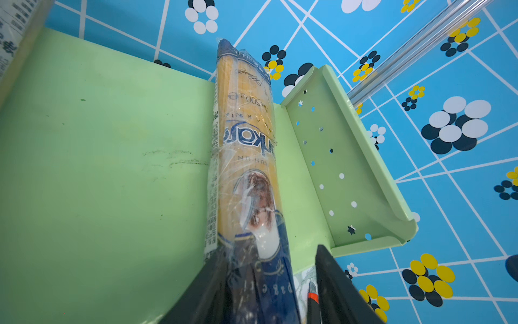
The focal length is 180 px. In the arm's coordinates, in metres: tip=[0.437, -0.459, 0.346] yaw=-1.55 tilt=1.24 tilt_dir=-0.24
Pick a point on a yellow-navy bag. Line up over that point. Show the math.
Yellow-navy bag: pixel (246, 140)
Going straight down, the gripper lands at: (223, 269)
Error right in the picture ≈ -0.019 m, ignoring height (the point only appears right of the landing spot because of the viewpoint)
Error up in the picture ≈ 0.065 m
Picture right, in the arm's axes = (cos(yaw), sin(yaw)) = (cos(-1.55), sin(-1.55)) = (0.021, -1.000)
Picture up, in the arm's axes = (-sin(yaw), cos(yaw)) = (1.000, 0.021)
Move = error right * picture right + error up * picture up = -0.019 * (0.021, -1.000) + 0.065 * (1.000, 0.021) = (0.065, 0.020) m
Goal = tip + move = (0.437, -0.459) + (0.065, 0.020) = (0.502, -0.439) m
Length of the move = sqrt(0.065^2 + 0.020^2) = 0.068 m
Lined up before the move (within 0.02 m)? 0.068 >= 0.02, so no
